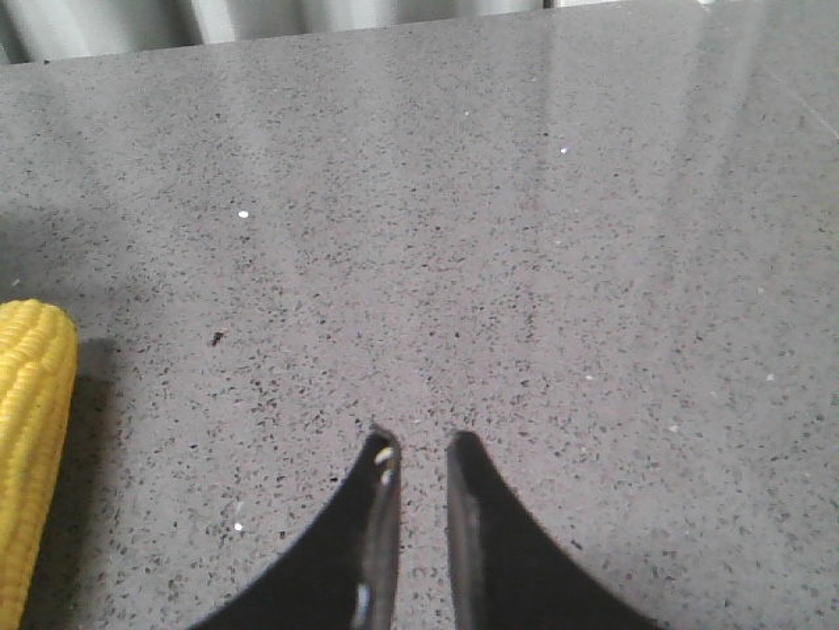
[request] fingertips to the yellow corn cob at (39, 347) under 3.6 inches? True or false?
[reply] false
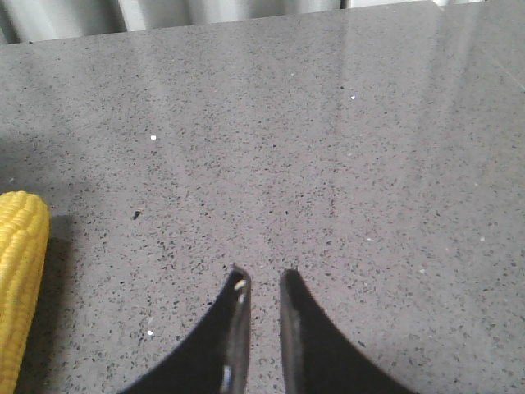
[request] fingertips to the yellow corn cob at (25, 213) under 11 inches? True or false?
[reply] true
